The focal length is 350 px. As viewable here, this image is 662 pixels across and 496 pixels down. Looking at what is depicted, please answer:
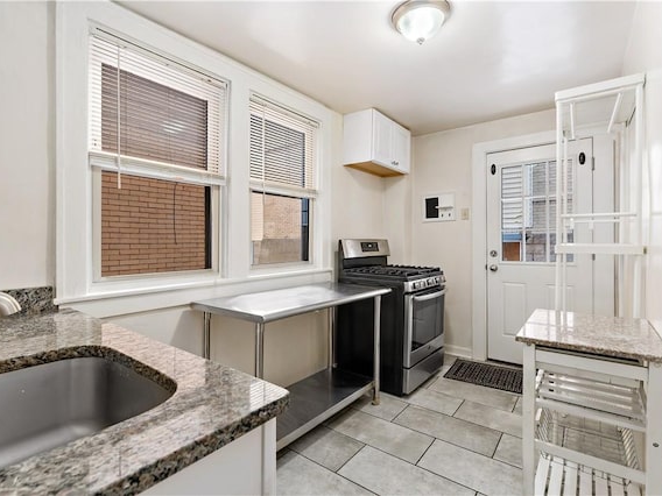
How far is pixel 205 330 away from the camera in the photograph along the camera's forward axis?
2.13m

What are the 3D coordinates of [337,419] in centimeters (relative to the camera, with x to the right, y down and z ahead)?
(4, 117, 240)

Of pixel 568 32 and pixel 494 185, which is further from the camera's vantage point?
pixel 494 185

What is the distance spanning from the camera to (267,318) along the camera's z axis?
174 cm

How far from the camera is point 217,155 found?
2300 mm

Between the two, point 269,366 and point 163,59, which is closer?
point 163,59

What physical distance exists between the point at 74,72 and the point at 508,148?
3.40 metres

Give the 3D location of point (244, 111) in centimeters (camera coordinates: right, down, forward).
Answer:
(-59, -93, 238)

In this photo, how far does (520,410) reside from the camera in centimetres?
253

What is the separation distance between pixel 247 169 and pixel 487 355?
291 cm

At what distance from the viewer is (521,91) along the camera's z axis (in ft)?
9.31

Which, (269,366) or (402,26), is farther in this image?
(269,366)

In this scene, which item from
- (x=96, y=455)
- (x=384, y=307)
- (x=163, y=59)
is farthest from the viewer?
(x=384, y=307)

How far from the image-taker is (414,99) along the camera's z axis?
297 centimetres

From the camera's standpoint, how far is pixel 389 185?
12.8 feet

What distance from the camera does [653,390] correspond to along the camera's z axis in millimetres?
1281

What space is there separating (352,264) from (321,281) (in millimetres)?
370

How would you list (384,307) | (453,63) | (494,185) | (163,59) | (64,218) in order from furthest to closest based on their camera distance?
(494,185)
(384,307)
(453,63)
(163,59)
(64,218)

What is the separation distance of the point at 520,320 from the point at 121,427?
355 centimetres

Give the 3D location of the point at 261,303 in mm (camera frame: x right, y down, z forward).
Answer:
(-410, 327, 2070)

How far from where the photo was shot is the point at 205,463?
0.56m

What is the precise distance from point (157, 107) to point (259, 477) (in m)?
2.05

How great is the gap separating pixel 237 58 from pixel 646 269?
2.64m
